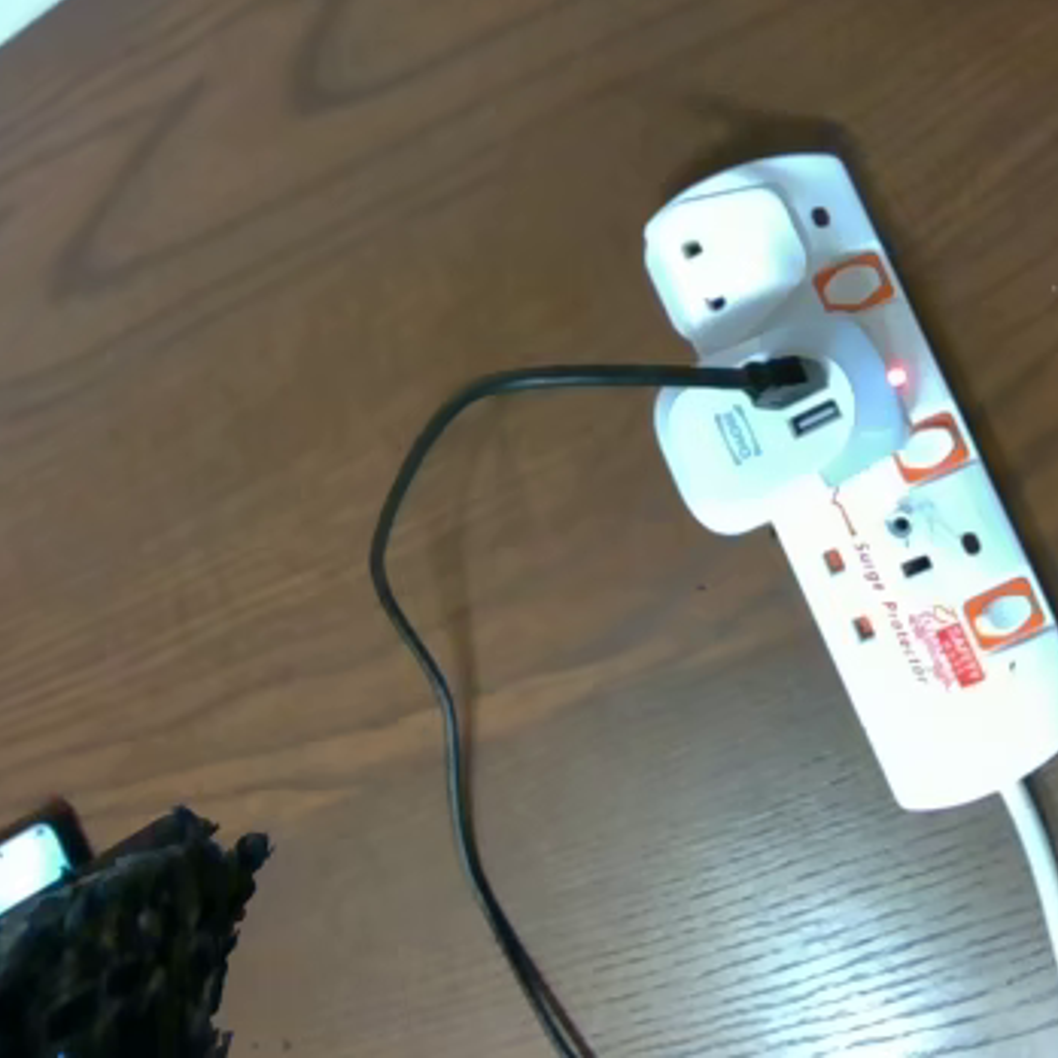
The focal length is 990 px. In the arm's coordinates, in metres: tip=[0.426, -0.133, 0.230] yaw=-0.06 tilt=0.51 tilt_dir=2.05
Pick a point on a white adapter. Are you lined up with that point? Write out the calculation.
White adapter: pixel (746, 460)
Spot straight below the gripper: (877, 623)
Offset right in the picture: about -0.034 m
Offset up in the picture: about 0.048 m
Picture right, in the arm's axes = (cos(yaw), sin(yaw)) = (cos(-0.06), sin(-0.06)) = (0.998, -0.060)
Picture up, in the arm's axes = (-sin(yaw), cos(yaw)) = (0.060, 0.998)
Move = offset right * picture right + offset up * picture up = -0.034 * (0.998, -0.060) + 0.048 * (0.060, 0.998) = (-0.031, 0.050) m
New position = tip + move = (0.426, -0.133) + (-0.031, 0.050) = (0.395, -0.083) m
Length of the move = sqrt((-0.031)^2 + 0.050^2) = 0.059 m
Lined up (within 0.02 m)? 0.059 >= 0.02, so no
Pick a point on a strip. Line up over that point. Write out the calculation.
Strip: pixel (937, 621)
Spot straight below the gripper: (877, 623)
Offset right in the picture: about 0.018 m
Offset up in the picture: about 0.001 m
Picture right, in the arm's axes = (cos(yaw), sin(yaw)) = (cos(-0.06), sin(-0.06)) = (0.998, -0.060)
Picture up, in the arm's axes = (-sin(yaw), cos(yaw)) = (0.060, 0.998)
Move = offset right * picture right + offset up * picture up = 0.018 * (0.998, -0.060) + 0.001 * (0.060, 0.998) = (0.018, 0.000) m
New position = tip + move = (0.426, -0.133) + (0.018, 0.000) = (0.444, -0.133) m
Length of the move = sqrt(0.018^2 + 0.000^2) = 0.018 m
Lined up before moving (within 0.02 m)? 0.018 < 0.02, so yes
